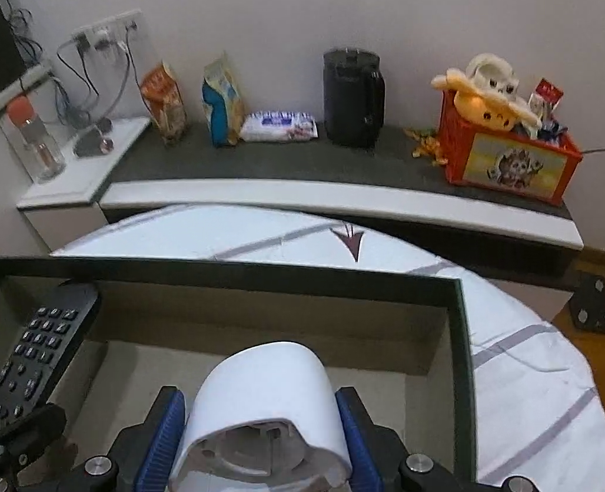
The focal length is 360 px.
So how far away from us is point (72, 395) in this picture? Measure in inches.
Looks like 6.5 in.
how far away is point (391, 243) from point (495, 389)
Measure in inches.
I get 4.7 in.
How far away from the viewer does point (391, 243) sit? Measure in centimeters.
About 24.6 cm.
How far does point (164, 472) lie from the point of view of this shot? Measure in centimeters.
It's about 7.4 cm away.
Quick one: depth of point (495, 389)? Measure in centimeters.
I'd estimate 16.6 cm.
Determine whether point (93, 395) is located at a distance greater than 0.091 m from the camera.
yes
